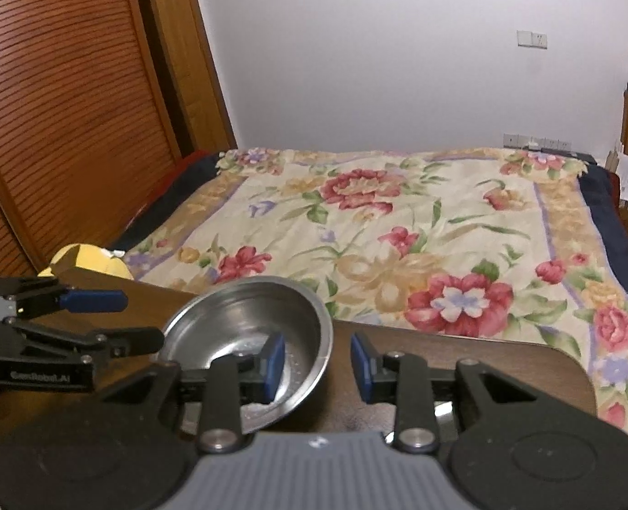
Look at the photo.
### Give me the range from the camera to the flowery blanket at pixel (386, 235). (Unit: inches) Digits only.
31.5

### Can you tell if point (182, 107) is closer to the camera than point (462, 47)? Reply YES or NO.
YES

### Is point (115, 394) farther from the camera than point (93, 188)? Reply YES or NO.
NO

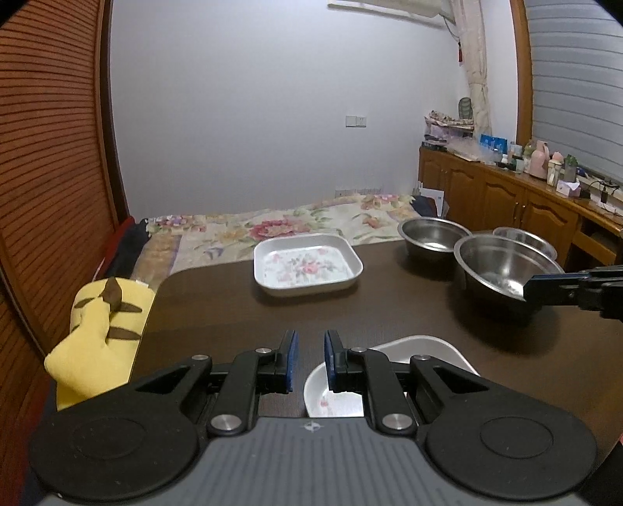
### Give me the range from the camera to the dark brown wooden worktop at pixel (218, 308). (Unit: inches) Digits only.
14.2

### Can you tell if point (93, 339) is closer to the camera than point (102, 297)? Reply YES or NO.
YES

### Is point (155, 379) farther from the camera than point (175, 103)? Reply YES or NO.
NO

